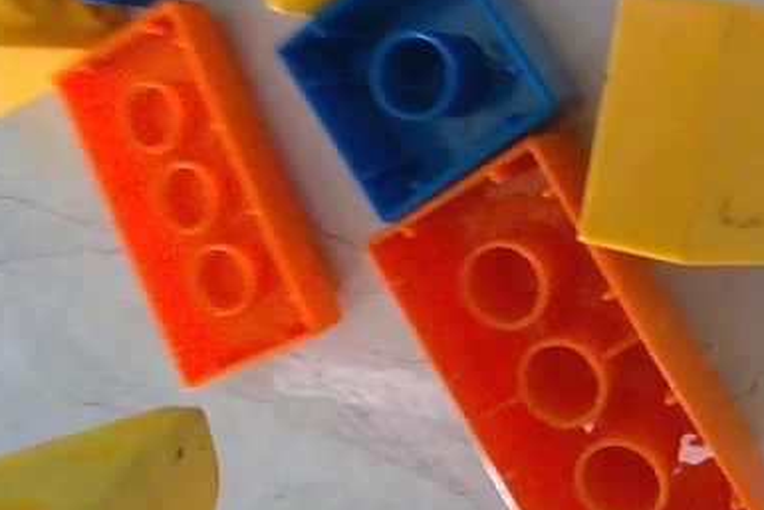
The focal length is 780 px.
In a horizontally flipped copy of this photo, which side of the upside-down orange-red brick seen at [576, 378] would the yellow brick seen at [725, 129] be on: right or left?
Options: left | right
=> left
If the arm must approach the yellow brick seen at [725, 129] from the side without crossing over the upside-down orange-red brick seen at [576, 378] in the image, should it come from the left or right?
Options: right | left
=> right
